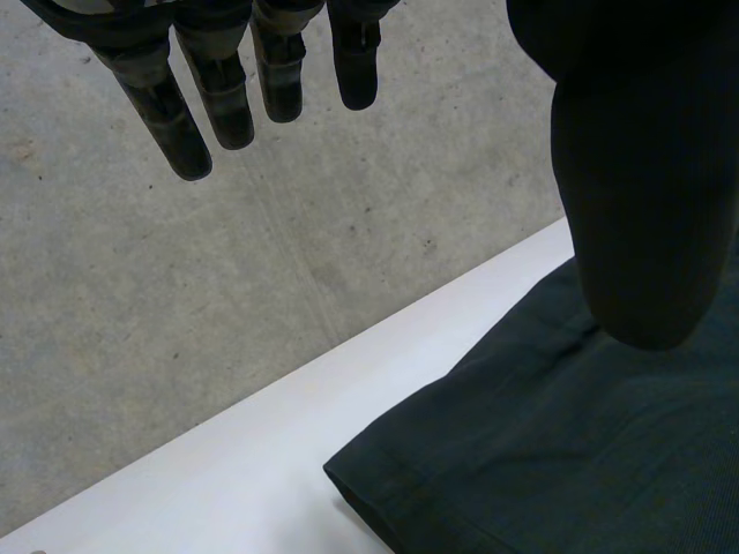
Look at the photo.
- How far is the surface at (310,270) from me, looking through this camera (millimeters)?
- around 680 millimeters
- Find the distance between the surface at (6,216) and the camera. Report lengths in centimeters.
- around 53.9 centimeters
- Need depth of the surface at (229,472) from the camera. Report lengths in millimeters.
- around 438 millimeters
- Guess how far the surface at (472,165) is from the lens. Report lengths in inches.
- around 30.8 inches
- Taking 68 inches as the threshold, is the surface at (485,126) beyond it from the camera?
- no
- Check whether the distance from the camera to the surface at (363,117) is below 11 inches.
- no
